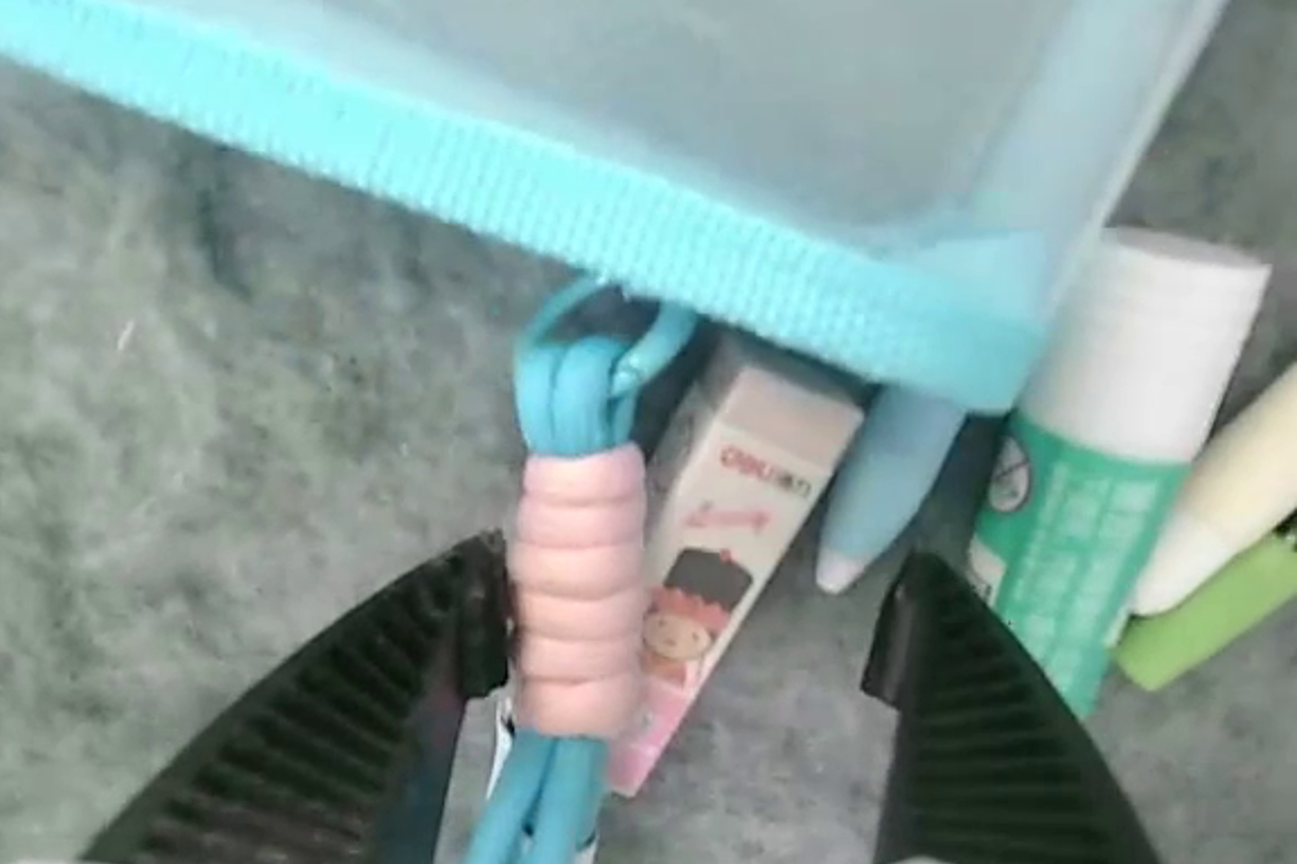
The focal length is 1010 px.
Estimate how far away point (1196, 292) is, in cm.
12.1
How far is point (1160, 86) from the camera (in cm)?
12.8
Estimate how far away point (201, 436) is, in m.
0.140
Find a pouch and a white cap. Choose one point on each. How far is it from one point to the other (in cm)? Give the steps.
Pouch: at (837, 109), depth: about 13.0 cm
White cap: at (1153, 323), depth: about 12.4 cm
Difference in the image plane: about 4.6 cm
Depth difference = 13.0 - 12.4 = 0.6 cm
Straight-line distance = sqrt(difference in the image plane^2 + depth difference^2) = sqrt(4.6^2 + 0.6^2) = 4.6 cm
